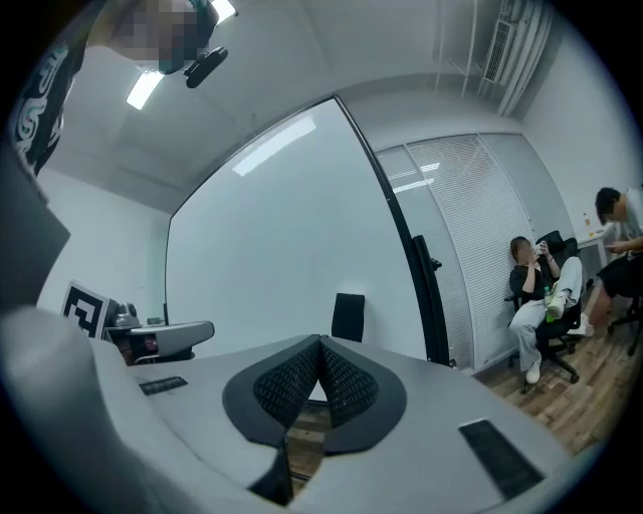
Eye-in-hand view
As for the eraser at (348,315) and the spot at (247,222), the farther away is the spot at (247,222).
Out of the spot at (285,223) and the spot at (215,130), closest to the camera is the spot at (285,223).
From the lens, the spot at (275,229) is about 36.9cm away.
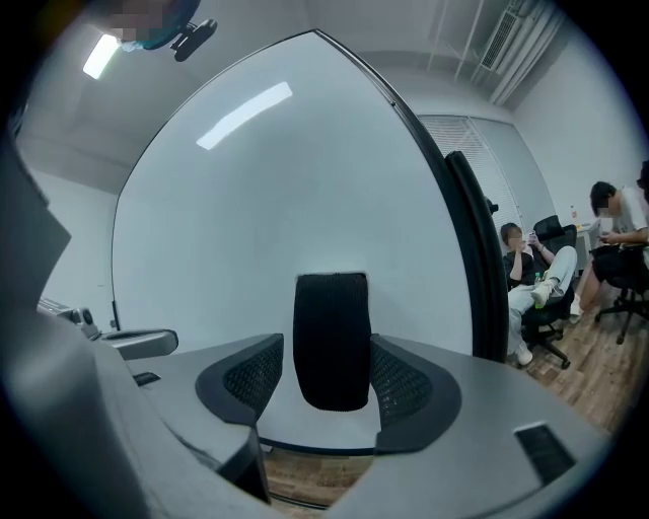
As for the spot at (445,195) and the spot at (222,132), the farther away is the spot at (222,132).
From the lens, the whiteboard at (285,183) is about 14.7cm away.
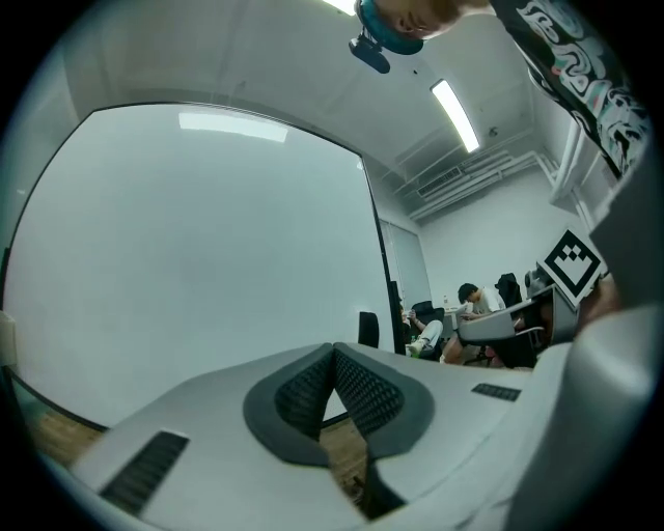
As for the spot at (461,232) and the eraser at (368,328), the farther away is the spot at (461,232).
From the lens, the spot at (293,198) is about 36.1cm away.
